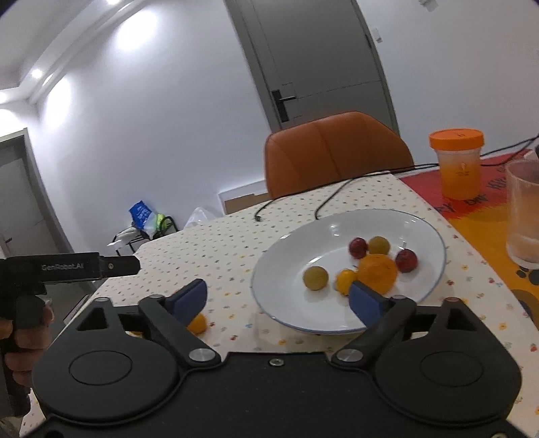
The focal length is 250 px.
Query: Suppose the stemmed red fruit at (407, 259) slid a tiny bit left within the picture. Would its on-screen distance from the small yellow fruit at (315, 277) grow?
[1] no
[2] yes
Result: [1] no
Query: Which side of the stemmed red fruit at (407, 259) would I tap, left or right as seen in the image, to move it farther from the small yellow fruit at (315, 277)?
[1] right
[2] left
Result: [2] left
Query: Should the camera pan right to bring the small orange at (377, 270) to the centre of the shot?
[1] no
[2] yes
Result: [2] yes
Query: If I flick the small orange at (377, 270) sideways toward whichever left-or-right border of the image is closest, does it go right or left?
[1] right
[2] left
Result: [1] right
